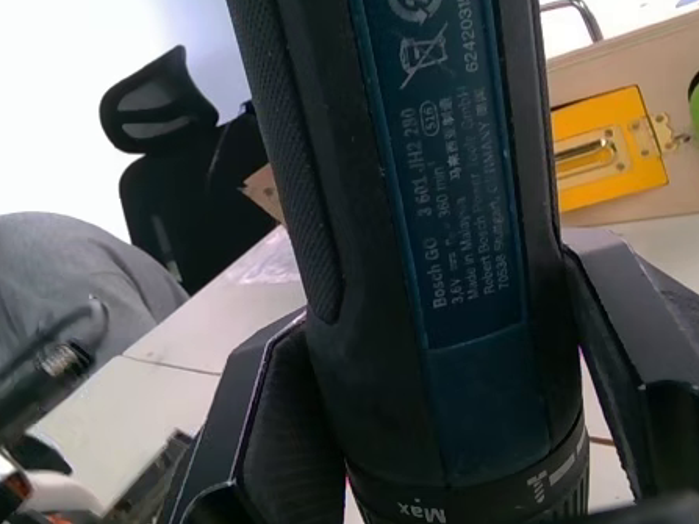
Q: depth of pixel (651, 218) relative to pixel (629, 287), how much more
[inches]
A: about 12.2 in
Q: Roughly how much farther back than pixel (454, 160) is pixel (71, 512)? [inches]
A: about 3.9 in
Q: Pixel (676, 329) to pixel (651, 218), how far? [inches]
A: about 14.0 in
Q: Tell me the distance from the camera to pixel (443, 476). [inches]
A: about 3.0 in
Q: Could you estimate how far pixel (279, 416) is from the camera? [inches]
A: about 2.8 in
Q: I'd like the distance from the camera to pixel (676, 329). [inches]
A: about 2.3 in
Q: Pixel (629, 287) and pixel (443, 476): distance? [inches]
A: about 1.3 in
